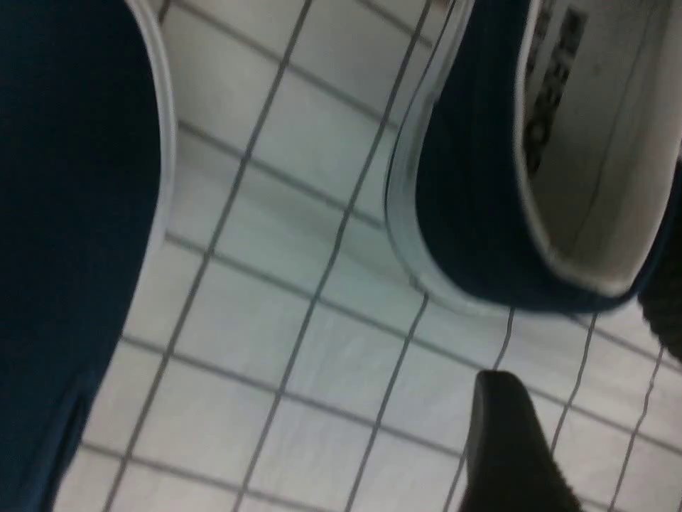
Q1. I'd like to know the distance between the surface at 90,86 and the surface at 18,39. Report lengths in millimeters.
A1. around 25 millimeters

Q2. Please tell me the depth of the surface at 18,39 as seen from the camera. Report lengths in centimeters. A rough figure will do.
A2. around 21 centimeters

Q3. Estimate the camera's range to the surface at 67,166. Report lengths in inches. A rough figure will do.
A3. around 9 inches

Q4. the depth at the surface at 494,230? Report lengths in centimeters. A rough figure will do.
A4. around 19 centimeters

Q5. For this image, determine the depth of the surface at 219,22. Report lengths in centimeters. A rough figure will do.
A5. around 26 centimeters

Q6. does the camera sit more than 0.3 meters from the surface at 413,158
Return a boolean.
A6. false

